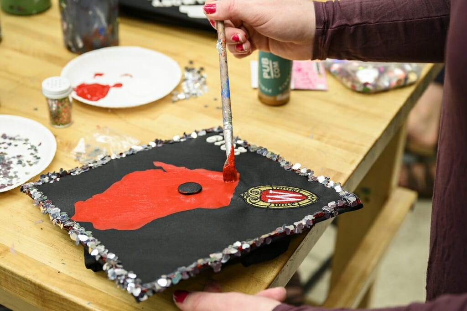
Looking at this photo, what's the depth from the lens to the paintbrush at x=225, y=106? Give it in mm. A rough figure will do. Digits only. 900
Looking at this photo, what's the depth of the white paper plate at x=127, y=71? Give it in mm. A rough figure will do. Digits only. 1084
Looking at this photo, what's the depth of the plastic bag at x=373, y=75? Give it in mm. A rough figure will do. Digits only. 1066
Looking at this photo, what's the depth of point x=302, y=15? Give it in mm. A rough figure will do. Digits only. 936
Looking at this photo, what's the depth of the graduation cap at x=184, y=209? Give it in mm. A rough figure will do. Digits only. 819
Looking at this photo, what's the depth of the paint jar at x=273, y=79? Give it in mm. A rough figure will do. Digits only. 1007
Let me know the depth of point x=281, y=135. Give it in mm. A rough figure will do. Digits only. 975
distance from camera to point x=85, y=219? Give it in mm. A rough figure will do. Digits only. 806
